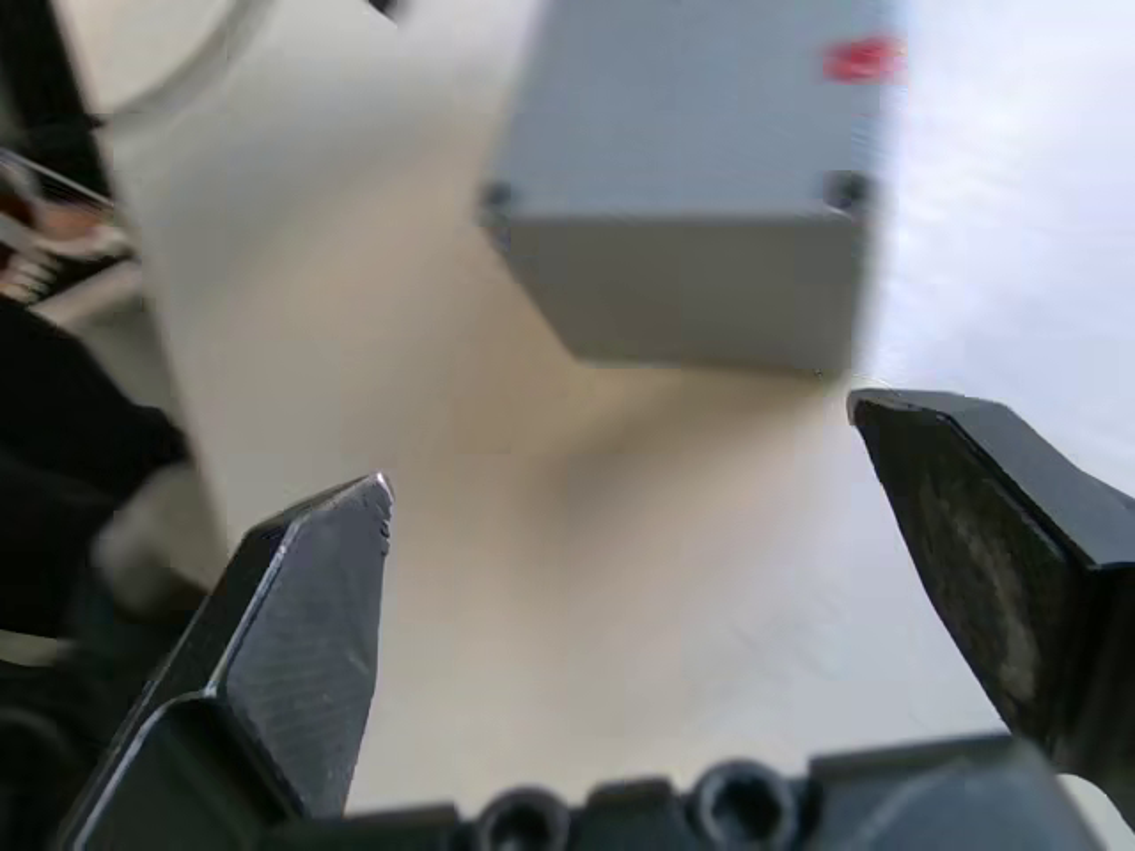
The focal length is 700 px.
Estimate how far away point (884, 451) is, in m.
0.10
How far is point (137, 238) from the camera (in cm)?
28.6
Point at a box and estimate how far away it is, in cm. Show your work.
Position in the image: (710, 197)
Opposite edges: (489, 165), (873, 189)
Size in pixels = sqrt((873 - 489)**2 + (189 - 165)**2) = 385 px
Real size ~ 7.5 cm
Distance = focal length * real size / size in pixels = 700 * 7.5 / 385 = 13.6 cm
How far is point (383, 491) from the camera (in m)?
0.11
